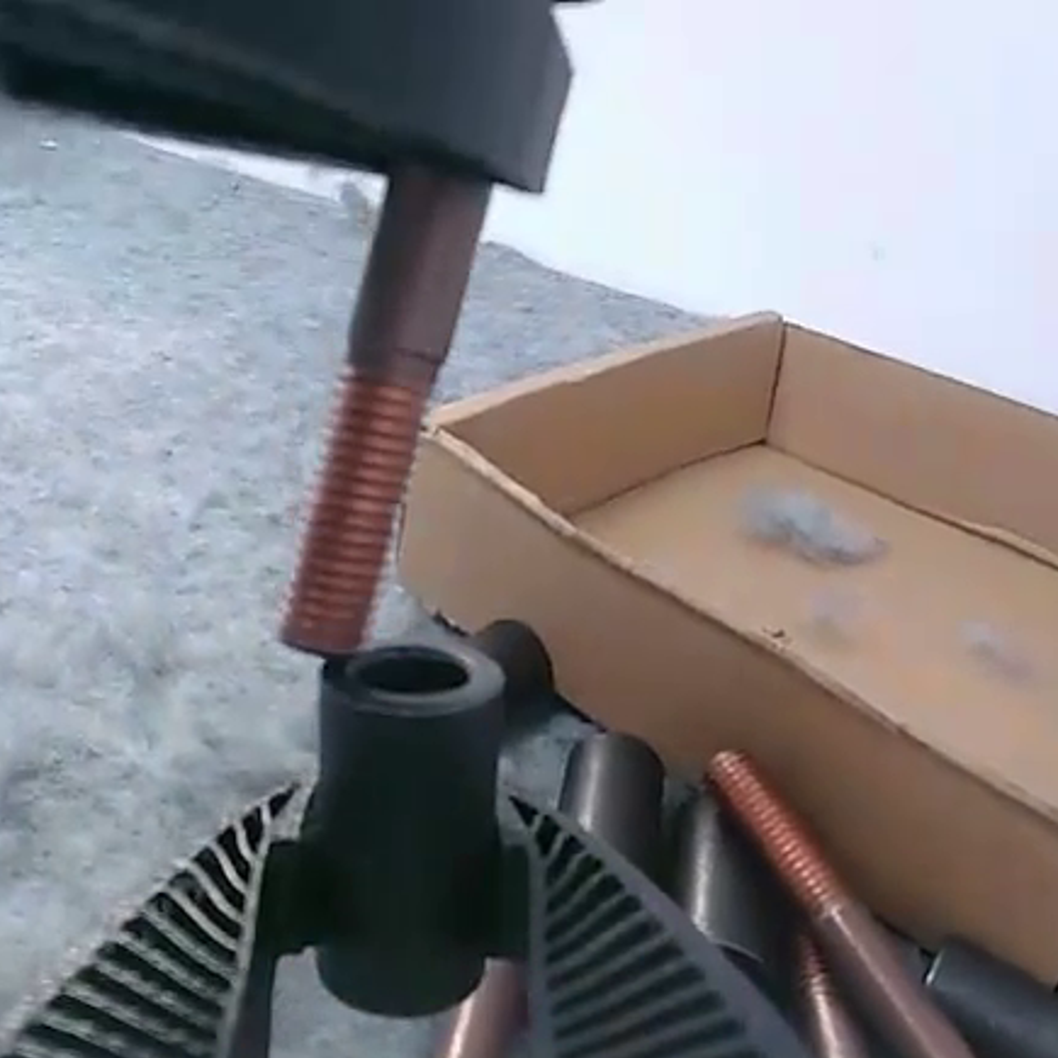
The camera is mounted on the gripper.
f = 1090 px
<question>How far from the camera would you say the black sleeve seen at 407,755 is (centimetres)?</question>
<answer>10.1 centimetres, roughly.</answer>
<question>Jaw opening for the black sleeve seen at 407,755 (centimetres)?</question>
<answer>roughly 2.0 centimetres</answer>
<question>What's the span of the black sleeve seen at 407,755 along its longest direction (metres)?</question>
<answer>0.036 metres or so.</answer>
